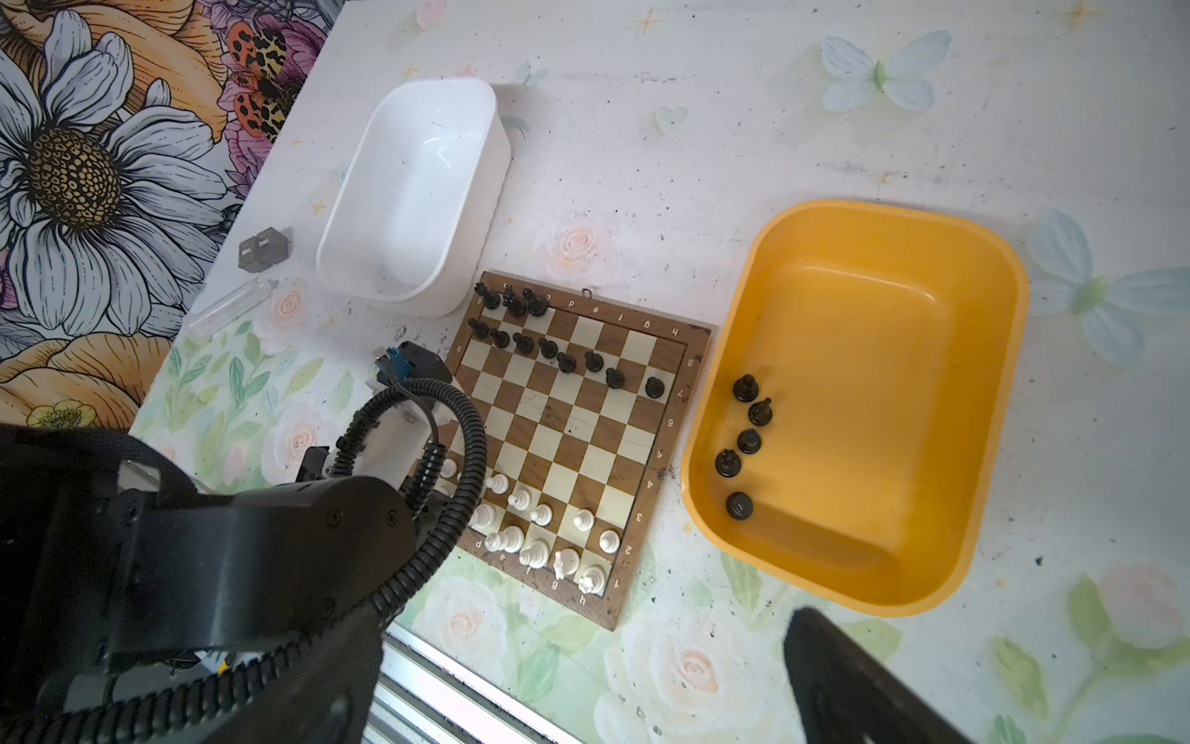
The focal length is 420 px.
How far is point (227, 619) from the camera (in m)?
0.113
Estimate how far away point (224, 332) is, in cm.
55.3
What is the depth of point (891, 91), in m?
0.376
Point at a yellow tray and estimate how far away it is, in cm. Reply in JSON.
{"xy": [902, 360], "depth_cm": 31.6}
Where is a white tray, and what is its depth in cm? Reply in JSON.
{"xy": [419, 193], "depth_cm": 50.8}
